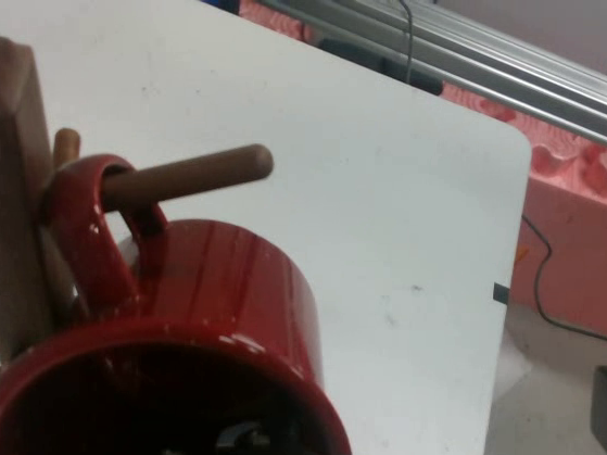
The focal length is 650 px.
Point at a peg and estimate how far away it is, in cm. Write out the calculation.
Position in the image: (189, 179)
Edges: (104, 196), (271, 159)
Size in the image = √((271 - 104)² + (196 - 159)²) = 171 px
True size ≈ 4.6 cm
Distance = focal length × true size / size in the image = 650 × 4.6 / 171 = 17.5 cm
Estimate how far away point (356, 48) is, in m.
0.910
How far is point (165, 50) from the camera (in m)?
0.618
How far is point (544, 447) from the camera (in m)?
1.139
